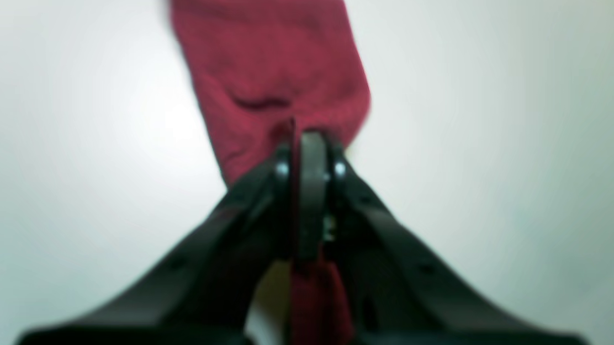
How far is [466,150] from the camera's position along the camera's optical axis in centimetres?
19.8

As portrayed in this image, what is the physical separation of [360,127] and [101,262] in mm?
138

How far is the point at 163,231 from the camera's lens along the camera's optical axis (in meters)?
0.13

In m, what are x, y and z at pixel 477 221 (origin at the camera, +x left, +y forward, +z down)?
(-0.108, 0.191, 0.031)

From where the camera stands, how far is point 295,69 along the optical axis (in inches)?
6.31

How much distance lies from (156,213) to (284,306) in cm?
6.8

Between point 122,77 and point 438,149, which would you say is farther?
point 438,149

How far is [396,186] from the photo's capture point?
0.569ft

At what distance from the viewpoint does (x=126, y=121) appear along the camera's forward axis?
5.05 inches

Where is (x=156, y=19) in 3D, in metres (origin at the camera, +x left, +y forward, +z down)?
(0.071, 0.140, -0.073)

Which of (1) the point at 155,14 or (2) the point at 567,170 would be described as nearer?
(1) the point at 155,14

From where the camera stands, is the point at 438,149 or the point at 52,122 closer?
the point at 52,122

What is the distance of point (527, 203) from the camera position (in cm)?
21.0

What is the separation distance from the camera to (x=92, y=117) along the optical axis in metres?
0.12

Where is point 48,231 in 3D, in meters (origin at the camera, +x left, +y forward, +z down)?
(0.099, 0.112, 0.023)

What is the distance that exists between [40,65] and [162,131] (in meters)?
0.05

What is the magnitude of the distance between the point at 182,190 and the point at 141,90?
0.158ft

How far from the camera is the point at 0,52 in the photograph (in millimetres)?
116

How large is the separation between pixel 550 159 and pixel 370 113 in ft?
0.51

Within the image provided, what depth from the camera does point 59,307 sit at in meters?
0.11

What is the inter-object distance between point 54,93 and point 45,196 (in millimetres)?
43
